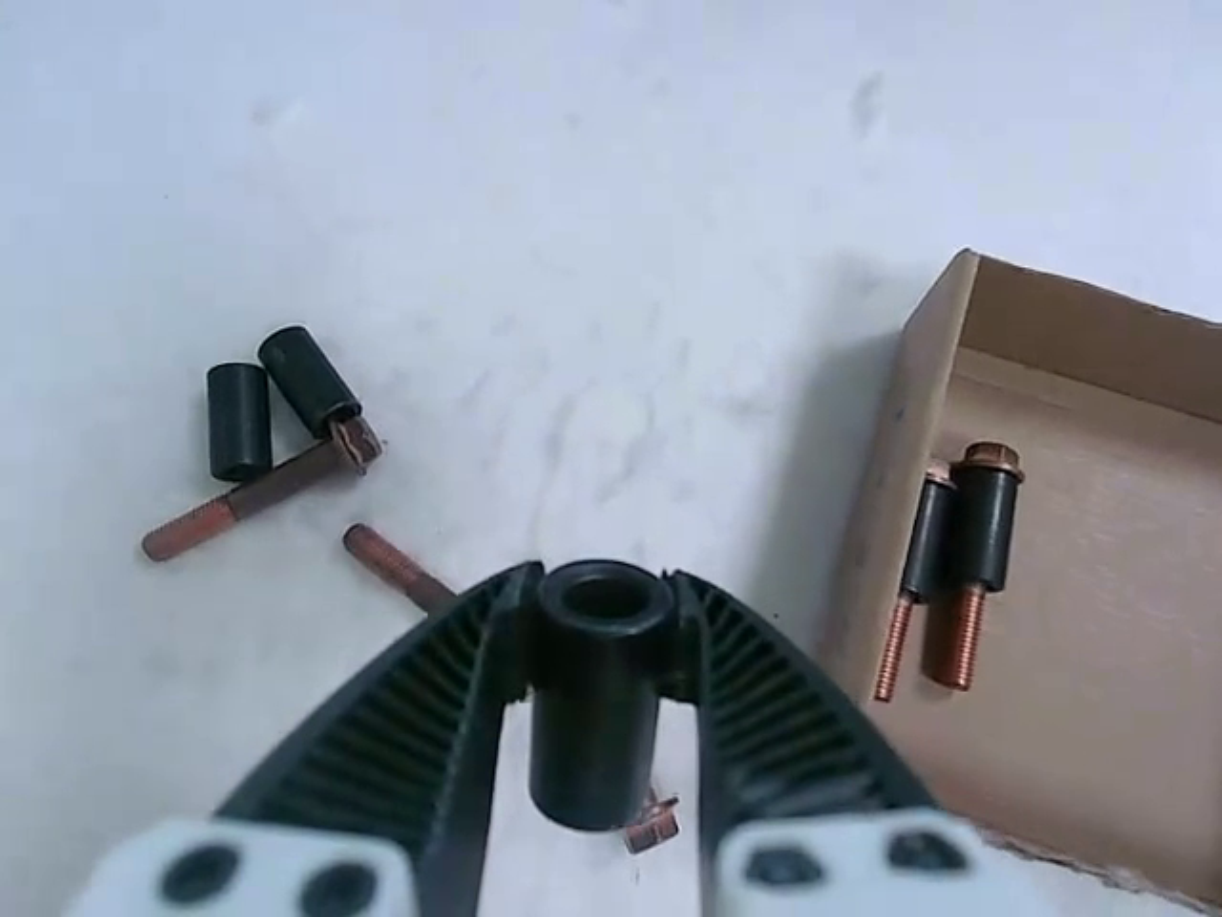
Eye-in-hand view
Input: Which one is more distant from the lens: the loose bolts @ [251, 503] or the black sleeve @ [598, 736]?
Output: The loose bolts
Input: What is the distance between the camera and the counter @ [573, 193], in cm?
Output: Around 30.3 centimeters
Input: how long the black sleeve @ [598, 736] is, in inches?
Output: Around 1.6 inches
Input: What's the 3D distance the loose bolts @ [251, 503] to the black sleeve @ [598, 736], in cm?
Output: Around 17.8 centimeters
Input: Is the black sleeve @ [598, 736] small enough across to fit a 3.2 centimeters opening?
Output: Yes
